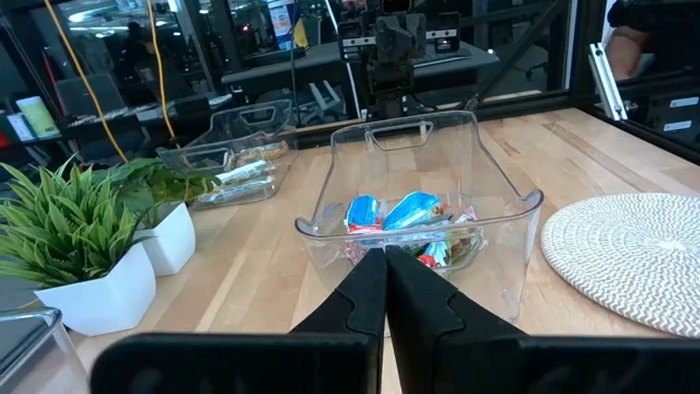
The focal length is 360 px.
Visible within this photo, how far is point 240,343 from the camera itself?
34mm

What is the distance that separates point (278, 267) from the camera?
0.396m

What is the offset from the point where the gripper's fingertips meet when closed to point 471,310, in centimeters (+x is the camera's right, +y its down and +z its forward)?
(1.2, 0.1, -4.4)

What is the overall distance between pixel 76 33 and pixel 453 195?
363.2 centimetres

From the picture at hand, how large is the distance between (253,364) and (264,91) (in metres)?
1.128

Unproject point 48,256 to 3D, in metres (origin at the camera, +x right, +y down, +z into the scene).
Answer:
(-0.258, 0.047, 0.296)

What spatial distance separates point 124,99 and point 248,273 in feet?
10.268

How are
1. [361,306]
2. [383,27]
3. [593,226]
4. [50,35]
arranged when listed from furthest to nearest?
[50,35]
[383,27]
[593,226]
[361,306]

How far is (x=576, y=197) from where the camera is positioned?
1.353ft

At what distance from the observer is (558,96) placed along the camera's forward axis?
71.0cm

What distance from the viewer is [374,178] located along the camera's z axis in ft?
1.705

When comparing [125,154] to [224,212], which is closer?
[224,212]

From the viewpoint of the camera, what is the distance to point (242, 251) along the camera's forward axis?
44.2cm

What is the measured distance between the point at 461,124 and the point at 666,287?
27.9 centimetres

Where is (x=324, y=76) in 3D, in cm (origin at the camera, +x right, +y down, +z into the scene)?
(-8.9, -38.2, 108.6)

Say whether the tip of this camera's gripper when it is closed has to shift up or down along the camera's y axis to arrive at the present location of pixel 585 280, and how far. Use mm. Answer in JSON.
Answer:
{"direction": "down", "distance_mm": 47}

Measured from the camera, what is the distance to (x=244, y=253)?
0.436m

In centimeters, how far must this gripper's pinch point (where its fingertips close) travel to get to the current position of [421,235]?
12.0

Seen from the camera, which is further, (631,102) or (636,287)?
(631,102)

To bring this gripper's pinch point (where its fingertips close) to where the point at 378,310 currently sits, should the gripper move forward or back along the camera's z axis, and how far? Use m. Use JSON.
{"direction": "back", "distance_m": 0.044}

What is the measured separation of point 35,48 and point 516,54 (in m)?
3.791

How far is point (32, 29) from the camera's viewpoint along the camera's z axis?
2.869 meters

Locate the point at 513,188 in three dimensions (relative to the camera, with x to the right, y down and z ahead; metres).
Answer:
(0.125, -0.009, 0.275)

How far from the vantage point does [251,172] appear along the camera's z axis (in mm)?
572

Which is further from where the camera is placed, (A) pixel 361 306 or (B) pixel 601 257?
(B) pixel 601 257

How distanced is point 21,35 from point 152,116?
192.3 centimetres

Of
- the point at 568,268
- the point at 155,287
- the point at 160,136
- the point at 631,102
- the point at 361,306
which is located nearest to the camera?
the point at 361,306
